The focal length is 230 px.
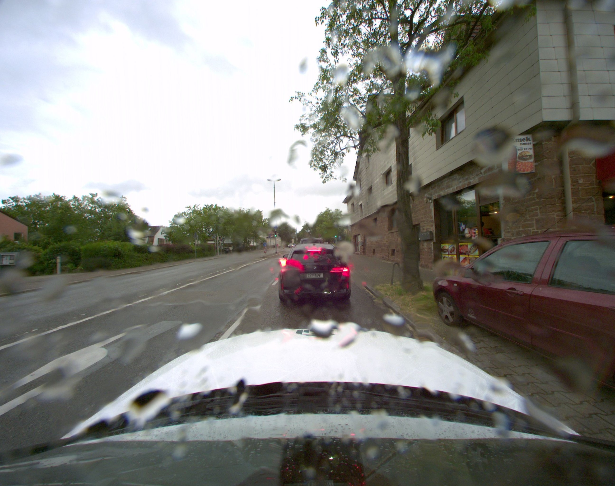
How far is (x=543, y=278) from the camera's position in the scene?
7.55 feet

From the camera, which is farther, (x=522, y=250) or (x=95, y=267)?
(x=95, y=267)

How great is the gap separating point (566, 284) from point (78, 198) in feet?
228

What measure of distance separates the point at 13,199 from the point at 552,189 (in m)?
81.9

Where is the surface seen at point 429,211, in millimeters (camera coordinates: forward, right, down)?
(10094, 5166, -1310)

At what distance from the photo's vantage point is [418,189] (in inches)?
427

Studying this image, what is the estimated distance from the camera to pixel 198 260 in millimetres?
25328

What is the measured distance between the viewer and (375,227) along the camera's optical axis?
738 inches

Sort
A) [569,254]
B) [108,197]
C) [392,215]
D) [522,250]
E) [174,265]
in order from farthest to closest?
[108,197] → [174,265] → [392,215] → [522,250] → [569,254]

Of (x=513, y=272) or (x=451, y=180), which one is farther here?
(x=451, y=180)

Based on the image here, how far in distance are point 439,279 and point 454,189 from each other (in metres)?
5.95

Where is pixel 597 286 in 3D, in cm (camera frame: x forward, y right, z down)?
(222, 275, 42)

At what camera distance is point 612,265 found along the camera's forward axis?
74.2 inches

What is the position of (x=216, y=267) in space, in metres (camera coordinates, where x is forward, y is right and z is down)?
(15.42, -6.36, 1.71)

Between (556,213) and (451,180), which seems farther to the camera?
(451,180)

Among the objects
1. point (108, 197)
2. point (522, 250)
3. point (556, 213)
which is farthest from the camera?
point (108, 197)

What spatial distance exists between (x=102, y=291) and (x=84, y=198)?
58.0 meters

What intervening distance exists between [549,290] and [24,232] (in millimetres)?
56743

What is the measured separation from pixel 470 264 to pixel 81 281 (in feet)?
54.3

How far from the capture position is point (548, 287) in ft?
7.38

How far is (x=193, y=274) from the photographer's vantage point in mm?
12294

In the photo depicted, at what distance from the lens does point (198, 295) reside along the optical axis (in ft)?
22.6

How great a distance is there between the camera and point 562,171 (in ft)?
17.0
